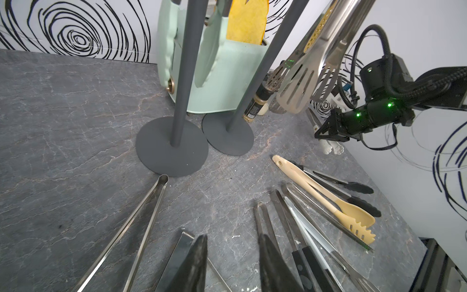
(1) The small black-capped spice jar at (261, 96) is how far from the camera in inches?
Solution: Depth: 15.8in.
(2) Verify: TCP axis passes within 1in of the small black-capped spice jar at (261, 96).
Solution: No.
